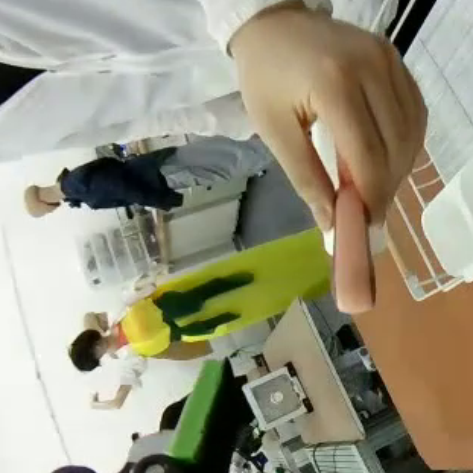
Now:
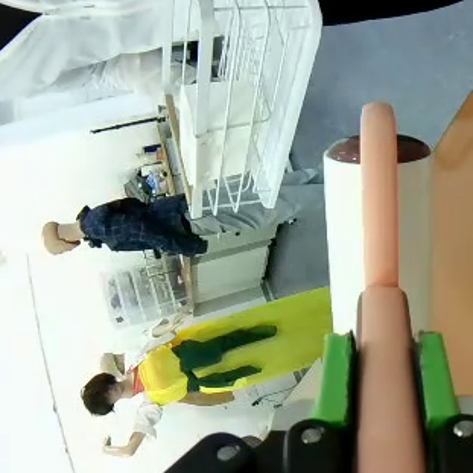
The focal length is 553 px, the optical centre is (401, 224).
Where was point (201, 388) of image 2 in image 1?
[183, 337]
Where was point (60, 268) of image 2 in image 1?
[35, 236]
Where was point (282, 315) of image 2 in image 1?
[258, 262]
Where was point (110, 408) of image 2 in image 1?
[96, 363]
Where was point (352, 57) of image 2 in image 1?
hidden
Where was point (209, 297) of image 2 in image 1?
[182, 254]
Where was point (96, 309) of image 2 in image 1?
[73, 273]
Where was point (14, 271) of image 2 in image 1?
out of view
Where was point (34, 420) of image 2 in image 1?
[20, 388]
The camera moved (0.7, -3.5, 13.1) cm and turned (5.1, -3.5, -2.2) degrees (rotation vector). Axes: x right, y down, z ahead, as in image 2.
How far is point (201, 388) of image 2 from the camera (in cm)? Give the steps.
Same point in image 1: (183, 337)
Lens distortion: too large to triangulate
Depth by eye ≈ 274.3 cm
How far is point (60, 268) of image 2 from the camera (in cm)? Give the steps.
Same point in image 1: (35, 236)
Lens distortion: too large to triangulate
Depth by eye ≈ 482.3 cm
